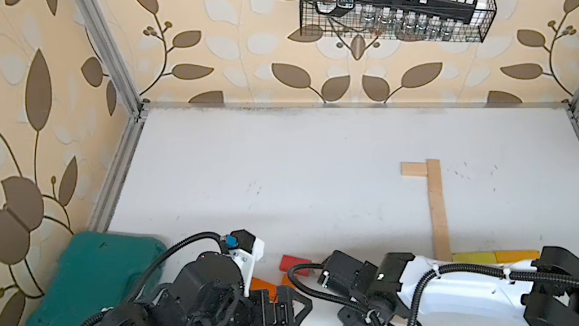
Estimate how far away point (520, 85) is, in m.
1.213
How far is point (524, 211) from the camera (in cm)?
102.9
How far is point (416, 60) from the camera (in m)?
1.157
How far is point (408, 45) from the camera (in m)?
1.128
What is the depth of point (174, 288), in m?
0.525
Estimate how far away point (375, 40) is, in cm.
111.0
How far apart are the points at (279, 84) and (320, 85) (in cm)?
10.7
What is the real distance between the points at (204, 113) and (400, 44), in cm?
53.3
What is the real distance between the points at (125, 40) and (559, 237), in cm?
108.0
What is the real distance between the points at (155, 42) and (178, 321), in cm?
79.1
